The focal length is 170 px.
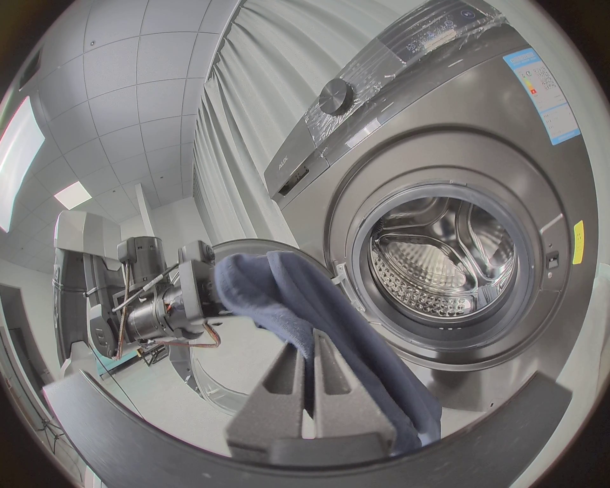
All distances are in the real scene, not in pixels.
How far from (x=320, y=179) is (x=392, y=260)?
0.439 metres

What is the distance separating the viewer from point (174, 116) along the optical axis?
1553 millimetres

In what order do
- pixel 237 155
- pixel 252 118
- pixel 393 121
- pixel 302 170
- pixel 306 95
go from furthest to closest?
1. pixel 237 155
2. pixel 252 118
3. pixel 306 95
4. pixel 302 170
5. pixel 393 121

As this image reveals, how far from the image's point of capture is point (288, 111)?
2.760 feet

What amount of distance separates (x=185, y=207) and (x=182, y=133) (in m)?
2.125

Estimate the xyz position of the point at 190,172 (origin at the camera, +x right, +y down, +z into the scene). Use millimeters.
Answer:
(-2466, -1508, 2929)

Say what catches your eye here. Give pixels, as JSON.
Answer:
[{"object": "cloth", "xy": [287, 286]}]

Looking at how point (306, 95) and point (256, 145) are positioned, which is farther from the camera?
point (256, 145)

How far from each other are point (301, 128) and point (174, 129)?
288.1 cm

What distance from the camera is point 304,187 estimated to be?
1.121ft

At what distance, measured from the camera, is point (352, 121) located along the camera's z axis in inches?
8.12

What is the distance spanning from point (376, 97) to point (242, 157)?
1.402m

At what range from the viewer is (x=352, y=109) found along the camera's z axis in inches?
7.62

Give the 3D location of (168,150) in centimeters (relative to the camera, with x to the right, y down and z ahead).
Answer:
(-231.7, -157.2, 204.9)

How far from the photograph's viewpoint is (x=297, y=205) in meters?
0.383

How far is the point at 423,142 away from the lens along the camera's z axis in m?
0.165

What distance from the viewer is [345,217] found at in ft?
1.032

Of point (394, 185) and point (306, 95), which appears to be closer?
point (394, 185)
